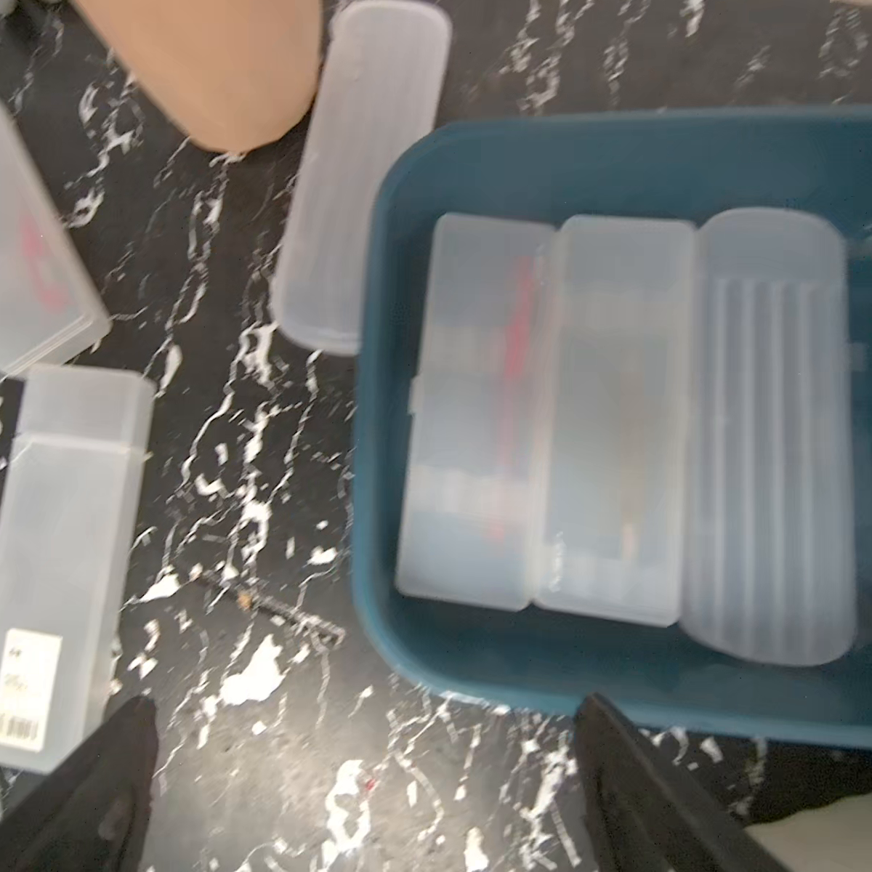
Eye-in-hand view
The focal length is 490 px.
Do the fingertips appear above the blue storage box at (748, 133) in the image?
No.
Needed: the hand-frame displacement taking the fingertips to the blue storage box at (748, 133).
Right: 178 mm; up: 106 mm; forward: 205 mm.
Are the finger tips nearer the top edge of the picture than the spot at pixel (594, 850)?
Yes.
